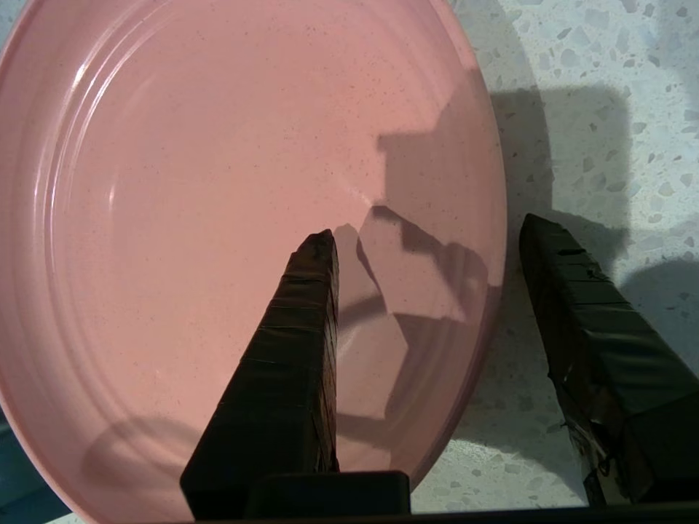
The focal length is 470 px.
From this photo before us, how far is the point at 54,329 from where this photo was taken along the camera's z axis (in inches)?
8.43

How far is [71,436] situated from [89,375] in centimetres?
2.4

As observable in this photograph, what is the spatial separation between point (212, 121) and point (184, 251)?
53 mm

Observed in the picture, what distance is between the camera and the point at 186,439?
191mm

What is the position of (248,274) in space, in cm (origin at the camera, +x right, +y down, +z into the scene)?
(-3.7, 0.5, 18.1)

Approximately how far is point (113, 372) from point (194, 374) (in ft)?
0.134

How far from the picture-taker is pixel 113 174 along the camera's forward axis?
20.6 cm

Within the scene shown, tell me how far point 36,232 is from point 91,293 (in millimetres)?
34

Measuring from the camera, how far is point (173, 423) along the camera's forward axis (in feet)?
0.644

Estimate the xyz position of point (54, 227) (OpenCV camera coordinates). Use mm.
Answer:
(-126, -15, 215)

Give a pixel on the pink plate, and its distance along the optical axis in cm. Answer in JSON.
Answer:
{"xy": [218, 239], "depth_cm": 18.8}

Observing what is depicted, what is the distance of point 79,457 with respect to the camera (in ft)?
0.649

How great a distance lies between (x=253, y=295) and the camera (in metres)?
0.179

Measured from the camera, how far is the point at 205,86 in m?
0.180

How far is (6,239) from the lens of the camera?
0.212 m
